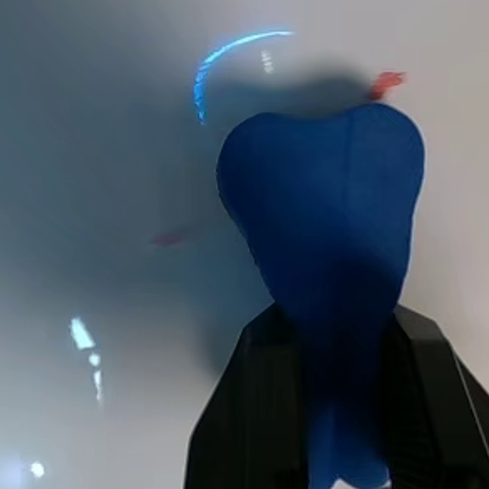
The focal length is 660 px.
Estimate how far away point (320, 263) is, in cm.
12.7
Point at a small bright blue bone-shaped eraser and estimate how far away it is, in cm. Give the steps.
Pixel: (320, 193)
Endpoints: (315, 119), (354, 487)
Span in pixels = √((354 − 315)² + (487 − 119)²) = 370 px
Real span ≈ 7.5 cm
Depth = focal length × real span / span in pixels = 660 × 7.5 / 370 = 13.4 cm
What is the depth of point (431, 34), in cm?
15.3
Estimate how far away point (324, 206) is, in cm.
12.5
